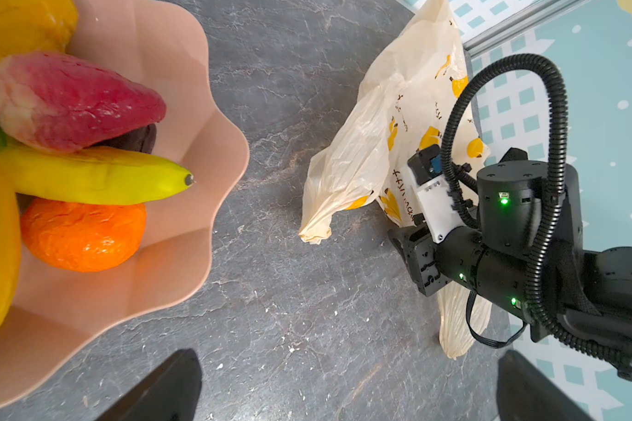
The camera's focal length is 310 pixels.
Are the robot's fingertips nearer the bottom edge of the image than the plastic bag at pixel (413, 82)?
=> Yes.
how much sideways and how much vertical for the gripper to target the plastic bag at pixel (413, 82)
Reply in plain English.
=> About 3.6 in right and 1.2 in up.
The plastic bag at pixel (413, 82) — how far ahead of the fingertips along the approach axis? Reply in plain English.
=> Something like 13.5 in.
